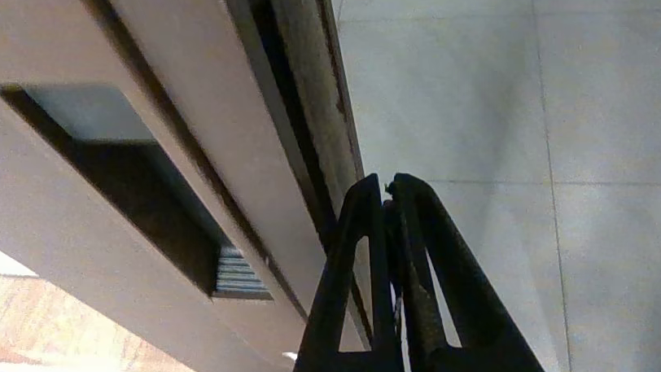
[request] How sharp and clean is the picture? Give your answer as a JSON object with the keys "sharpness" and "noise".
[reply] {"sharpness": "somewhat soft", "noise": "visible grain"}
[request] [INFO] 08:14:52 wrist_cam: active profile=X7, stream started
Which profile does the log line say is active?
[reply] Profile X7
[request] Please determine how far apart the tiled balcony floor located at (552, 117) and the surface at (559, 337) are. Reply in plain English.
[reply] Around 0.57 m.
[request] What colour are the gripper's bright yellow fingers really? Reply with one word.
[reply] Black
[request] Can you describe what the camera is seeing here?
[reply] A two-fingered gripper points at the edge of a brown framed panel that looks like a door or window frame, running diagonally across the left side. Pale square tiles with thin grout lines fill the right side. A patch of light wood-like surface shows in the bottom left corner.
